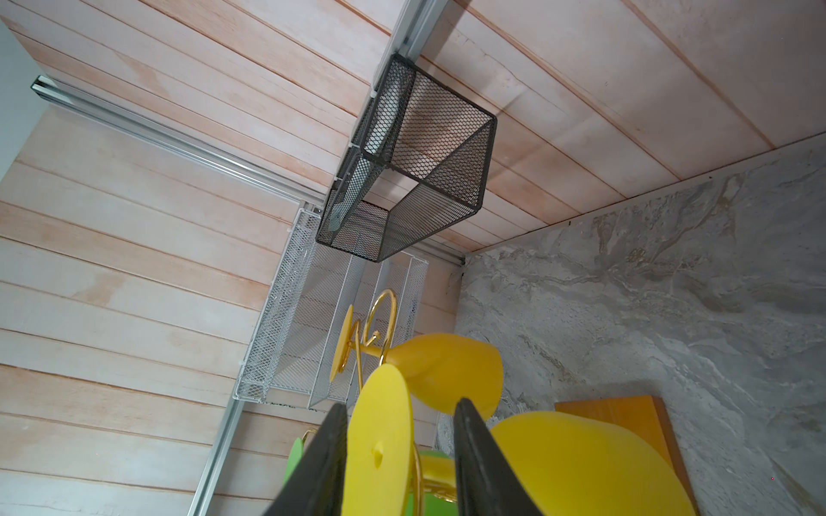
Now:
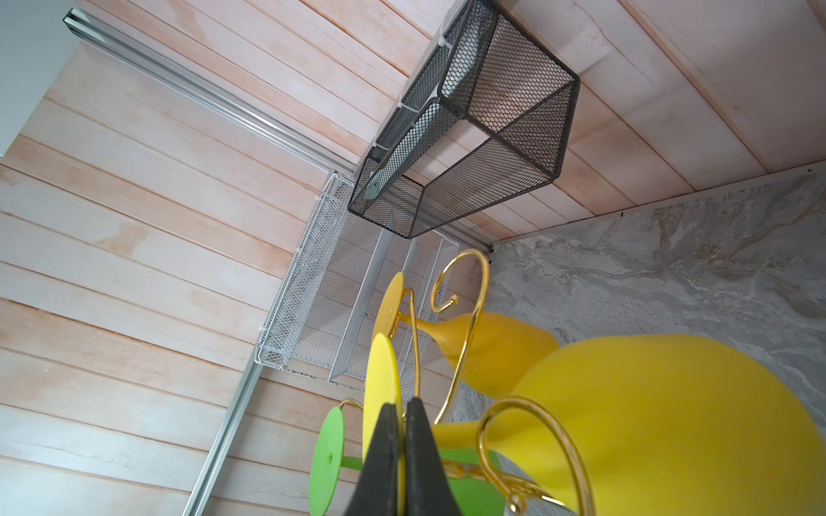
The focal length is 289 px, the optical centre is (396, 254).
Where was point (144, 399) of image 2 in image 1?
[127, 446]
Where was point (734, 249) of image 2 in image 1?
[655, 251]
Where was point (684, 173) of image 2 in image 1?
[612, 184]
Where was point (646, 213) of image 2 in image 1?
[587, 221]
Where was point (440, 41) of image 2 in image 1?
[372, 94]
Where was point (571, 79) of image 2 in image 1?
[488, 118]
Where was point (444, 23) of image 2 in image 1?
[375, 77]
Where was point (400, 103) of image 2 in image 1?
[351, 143]
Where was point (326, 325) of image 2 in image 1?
[306, 352]
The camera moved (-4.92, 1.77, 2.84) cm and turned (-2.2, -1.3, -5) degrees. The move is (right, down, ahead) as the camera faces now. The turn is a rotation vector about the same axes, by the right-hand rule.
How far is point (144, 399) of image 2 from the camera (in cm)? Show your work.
Match in image 1: (127, 446)
Lens distortion: small, but non-square pixels can throw off triangulation
Estimated depth ≈ 51.5 cm
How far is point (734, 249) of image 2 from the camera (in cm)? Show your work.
Match in image 1: (655, 251)
Lens distortion: small
Corrected for the turn = (655, 251) rotated by (2.2, 1.3, 5) degrees = (667, 263)
Shift in x = 667 - 734 = -67 px
Pixels from centre = 667 - 396 = 271 px
Depth = (focal length × move right - pixels from centre × move ahead) / shift = (289 × (-4.92) - 271 × 2.84) / (-67) = (-1421.88 - 769.64) / (-67) = -2191.52 / (-67) = 32.7 cm
